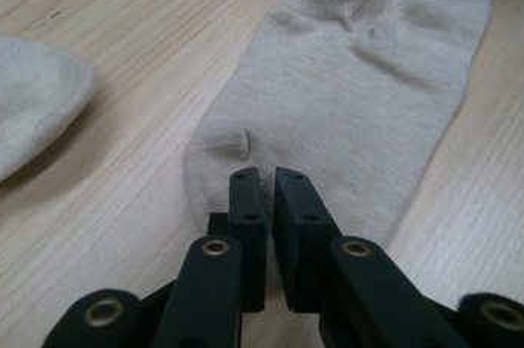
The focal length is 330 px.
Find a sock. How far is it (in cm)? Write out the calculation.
Position in the image: (333, 107)
Opposite edges: (218, 98), (449, 120)
Apparent span = √((449 - 218)² + (120 - 98)²) = 232 px
Real span ≈ 9.0 cm
Depth = focal length × real span / apparent span = 330 × 9.0 / 232 = 12.8 cm
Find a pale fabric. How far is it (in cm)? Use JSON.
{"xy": [0, 89], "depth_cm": 13.0}
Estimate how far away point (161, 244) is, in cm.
11.3
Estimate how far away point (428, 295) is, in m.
0.105
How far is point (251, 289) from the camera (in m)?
0.077
